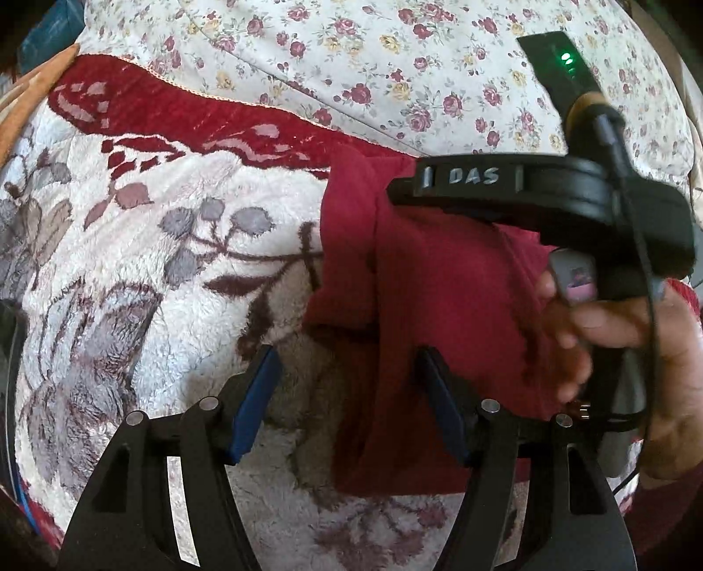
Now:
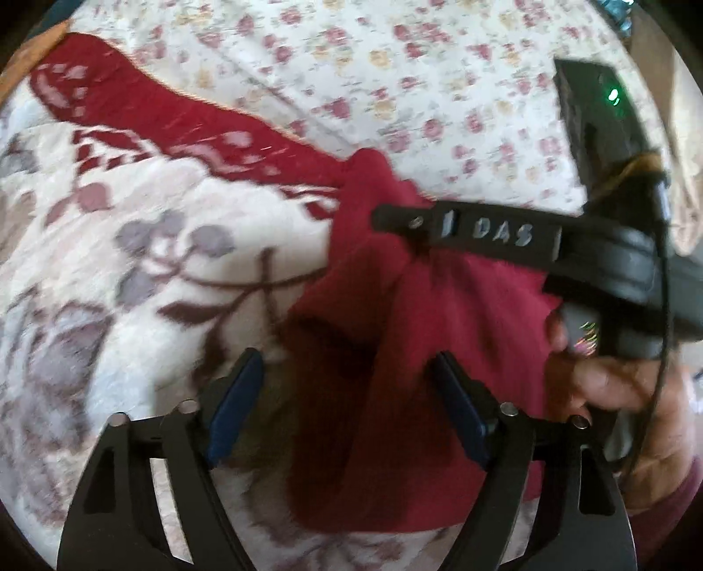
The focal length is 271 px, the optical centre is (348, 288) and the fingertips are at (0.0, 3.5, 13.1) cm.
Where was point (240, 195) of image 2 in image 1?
[274, 179]
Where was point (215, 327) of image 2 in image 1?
[260, 296]
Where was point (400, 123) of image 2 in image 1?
[420, 103]
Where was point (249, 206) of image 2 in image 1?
[284, 188]
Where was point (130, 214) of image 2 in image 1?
[171, 204]
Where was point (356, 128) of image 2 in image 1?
[378, 111]
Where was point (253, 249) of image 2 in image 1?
[291, 225]
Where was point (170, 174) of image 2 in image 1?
[206, 167]
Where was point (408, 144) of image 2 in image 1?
[430, 122]
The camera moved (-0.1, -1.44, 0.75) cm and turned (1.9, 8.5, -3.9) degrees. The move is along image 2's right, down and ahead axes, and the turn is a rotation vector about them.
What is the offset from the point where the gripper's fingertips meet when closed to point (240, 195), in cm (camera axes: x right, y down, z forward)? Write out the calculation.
In image 1: (274, 179)
Lens distortion: large, but it has little effect on this depth
Corrected for the turn = (274, 179) rotated by (-1.9, -8.5, 3.9) degrees = (238, 178)
Parallax in y = 178 - 195 = -17 px
Pixels from centre = 178 - 288 = -110 px
Depth = (focal length * move down - pixels from centre * move ahead) / parallax = (271 * (-1.44) - (-110) * 0.75) / (-17) = (-390.24 - (-82.5)) / (-17) = -307.74 / (-17) = 18.1 cm
Right of the camera ~ -7.9 cm
Down from the camera ~ -6.9 cm
Offset = (right, down, depth) - fingertips = (-7.9, -6.9, 18.1) - (0.0, 3.5, 13.1) = (-7.9, -10.4, 5.0) cm
Would closing now pinch that exact spot? no
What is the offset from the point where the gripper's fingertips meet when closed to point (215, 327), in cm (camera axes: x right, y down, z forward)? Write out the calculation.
In image 1: (260, 296)
Lens distortion: too large to triangulate
Depth by eye ~ 12.1 cm
Right of the camera ~ -6.5 cm
Down from the camera ~ 1.9 cm
Offset = (right, down, depth) - fingertips = (-6.5, 1.9, 12.1) - (0.0, 3.5, 13.1) = (-6.5, -1.6, -1.0) cm
Would closing now pinch that exact spot? no
